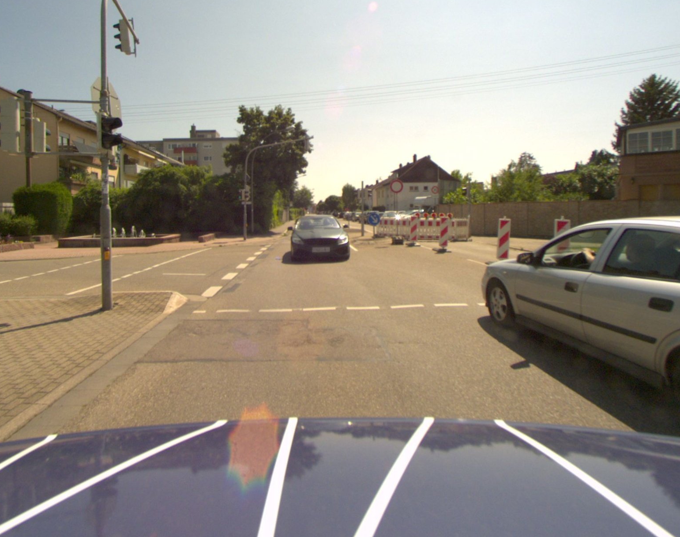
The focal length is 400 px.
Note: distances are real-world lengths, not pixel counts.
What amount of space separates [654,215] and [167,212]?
28968 millimetres

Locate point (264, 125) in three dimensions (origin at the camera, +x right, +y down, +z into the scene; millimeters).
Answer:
(-6244, -11405, 30637)

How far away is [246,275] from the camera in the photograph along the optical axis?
10804mm

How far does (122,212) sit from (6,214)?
7.13 meters

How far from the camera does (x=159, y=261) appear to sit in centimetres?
1428

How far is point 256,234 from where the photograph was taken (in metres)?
28.5

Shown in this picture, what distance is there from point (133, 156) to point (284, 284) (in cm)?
4206

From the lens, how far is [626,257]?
3697 mm

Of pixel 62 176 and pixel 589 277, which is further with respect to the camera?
pixel 62 176

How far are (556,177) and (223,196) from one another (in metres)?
33.4

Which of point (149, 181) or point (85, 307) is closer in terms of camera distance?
point (85, 307)

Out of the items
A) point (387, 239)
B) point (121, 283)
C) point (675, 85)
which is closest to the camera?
point (121, 283)

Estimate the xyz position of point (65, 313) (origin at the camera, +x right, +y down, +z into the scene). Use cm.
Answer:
(-481, 80, 660)

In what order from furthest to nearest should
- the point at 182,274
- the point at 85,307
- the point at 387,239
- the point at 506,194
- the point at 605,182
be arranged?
the point at 605,182
the point at 506,194
the point at 387,239
the point at 182,274
the point at 85,307

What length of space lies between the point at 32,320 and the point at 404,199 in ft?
208

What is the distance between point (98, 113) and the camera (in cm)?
572

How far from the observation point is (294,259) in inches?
537

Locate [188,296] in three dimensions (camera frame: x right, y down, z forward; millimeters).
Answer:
(-3213, 592, 8207)

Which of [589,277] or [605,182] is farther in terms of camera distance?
[605,182]

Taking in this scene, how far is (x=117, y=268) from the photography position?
1249 cm

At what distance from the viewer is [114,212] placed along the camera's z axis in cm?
2635

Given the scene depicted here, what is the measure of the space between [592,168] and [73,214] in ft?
154

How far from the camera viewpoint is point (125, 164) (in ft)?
132
